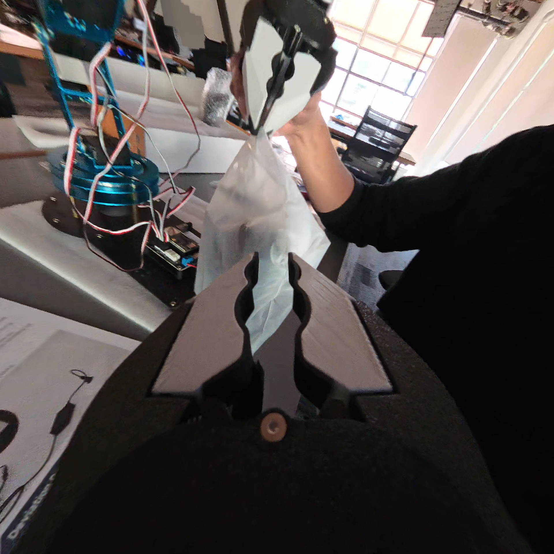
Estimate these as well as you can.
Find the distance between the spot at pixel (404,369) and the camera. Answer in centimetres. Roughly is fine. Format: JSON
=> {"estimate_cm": 7}
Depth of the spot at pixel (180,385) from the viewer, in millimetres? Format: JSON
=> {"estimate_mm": 64}
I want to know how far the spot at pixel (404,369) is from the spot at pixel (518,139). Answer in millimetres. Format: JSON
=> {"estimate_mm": 456}
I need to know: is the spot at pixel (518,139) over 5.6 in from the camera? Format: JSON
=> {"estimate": true}
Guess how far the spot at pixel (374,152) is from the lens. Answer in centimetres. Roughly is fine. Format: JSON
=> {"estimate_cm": 211}
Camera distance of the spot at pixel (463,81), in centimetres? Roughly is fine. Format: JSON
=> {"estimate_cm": 455}
